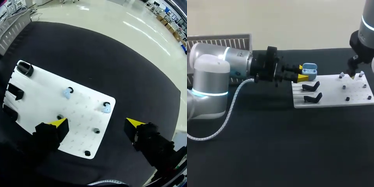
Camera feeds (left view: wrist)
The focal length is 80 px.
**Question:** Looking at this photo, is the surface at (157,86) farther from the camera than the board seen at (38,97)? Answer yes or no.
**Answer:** yes

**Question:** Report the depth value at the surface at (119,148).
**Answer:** 164 mm, roughly.

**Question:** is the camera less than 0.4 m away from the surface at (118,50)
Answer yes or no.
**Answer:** yes

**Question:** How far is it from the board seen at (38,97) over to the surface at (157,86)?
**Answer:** It comes to 335 mm.

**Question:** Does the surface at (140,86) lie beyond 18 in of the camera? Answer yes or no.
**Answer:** no

